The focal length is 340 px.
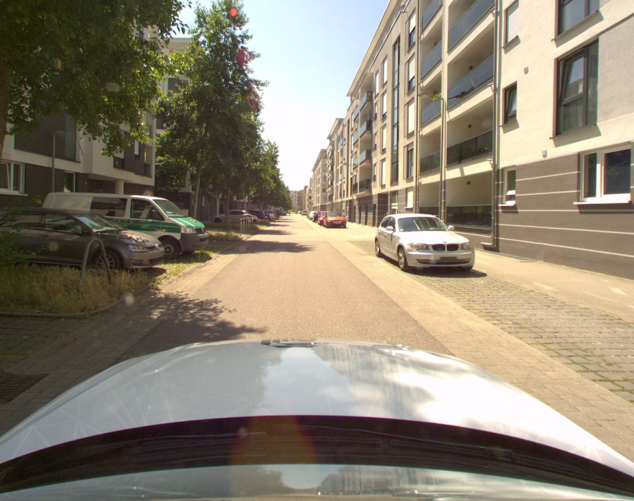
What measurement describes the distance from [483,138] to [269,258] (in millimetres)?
12825

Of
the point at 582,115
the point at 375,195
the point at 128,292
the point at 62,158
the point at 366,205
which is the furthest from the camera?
the point at 366,205

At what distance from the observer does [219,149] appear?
1633 cm

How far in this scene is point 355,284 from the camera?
717cm

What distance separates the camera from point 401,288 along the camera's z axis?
22.6ft

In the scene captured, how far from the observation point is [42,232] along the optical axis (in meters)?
6.99

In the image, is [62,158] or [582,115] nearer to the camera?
[582,115]

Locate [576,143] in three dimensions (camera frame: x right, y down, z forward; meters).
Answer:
(6.83, -2.83, 9.49)

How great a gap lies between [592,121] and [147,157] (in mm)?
24467

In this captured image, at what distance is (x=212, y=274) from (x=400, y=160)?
19.3 meters

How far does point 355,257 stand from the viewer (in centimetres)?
1113

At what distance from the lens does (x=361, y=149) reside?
118 feet

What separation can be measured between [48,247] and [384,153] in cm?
2567

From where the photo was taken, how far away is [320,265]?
956 cm

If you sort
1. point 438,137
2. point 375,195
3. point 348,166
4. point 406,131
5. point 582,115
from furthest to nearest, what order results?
1. point 348,166
2. point 375,195
3. point 406,131
4. point 438,137
5. point 582,115

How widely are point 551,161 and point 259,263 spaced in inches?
355

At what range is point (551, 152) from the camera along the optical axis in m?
10.4

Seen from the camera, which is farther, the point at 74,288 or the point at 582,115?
the point at 582,115

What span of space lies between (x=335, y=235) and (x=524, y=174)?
36.8 ft

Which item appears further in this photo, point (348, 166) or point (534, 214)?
point (348, 166)

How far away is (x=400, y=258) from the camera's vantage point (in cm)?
917

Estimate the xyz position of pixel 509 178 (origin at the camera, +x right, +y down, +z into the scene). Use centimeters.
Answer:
(683, -258, 1271)

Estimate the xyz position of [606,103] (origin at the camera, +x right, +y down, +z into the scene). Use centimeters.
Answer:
(695, -354, 859)
